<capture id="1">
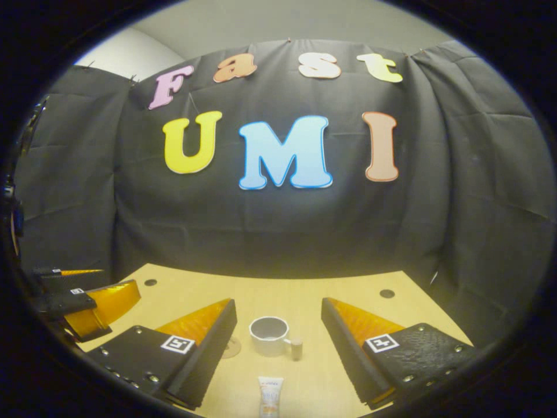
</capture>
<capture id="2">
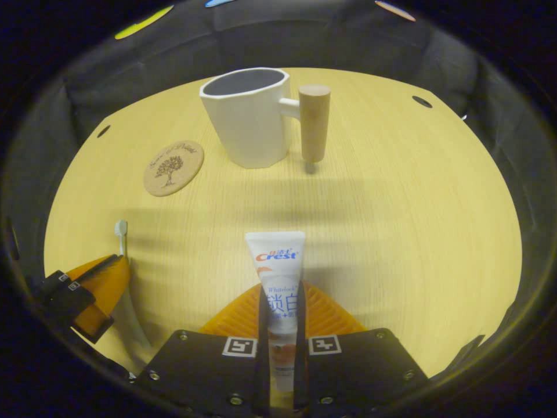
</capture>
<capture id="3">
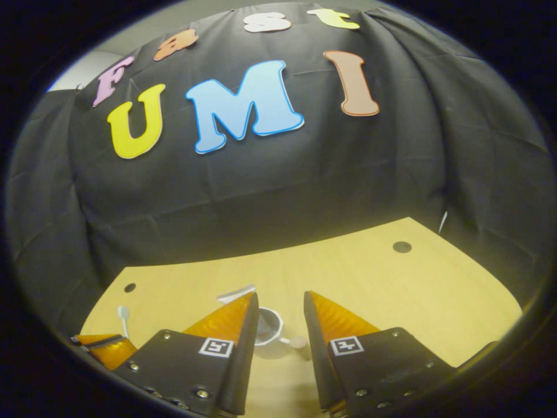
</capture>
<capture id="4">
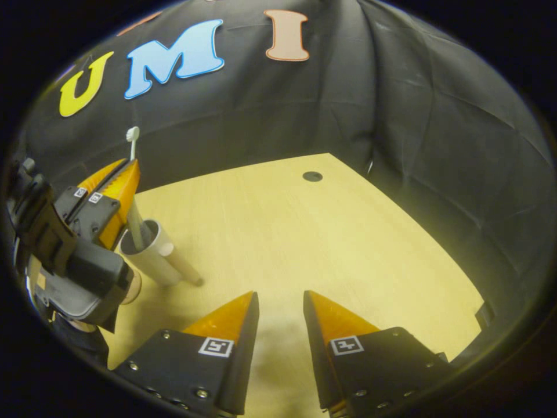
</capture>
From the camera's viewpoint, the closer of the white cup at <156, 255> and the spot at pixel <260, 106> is the white cup at <156, 255>.
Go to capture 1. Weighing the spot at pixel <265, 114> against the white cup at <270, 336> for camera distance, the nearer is the white cup at <270, 336>.
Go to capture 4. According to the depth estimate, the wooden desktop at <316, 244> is 12.6 inches from the camera.
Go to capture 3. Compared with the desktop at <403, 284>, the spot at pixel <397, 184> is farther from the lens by 11.2 inches.
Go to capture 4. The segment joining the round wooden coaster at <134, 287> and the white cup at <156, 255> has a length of 5.4 inches.
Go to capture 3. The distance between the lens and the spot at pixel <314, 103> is 18.9 inches.
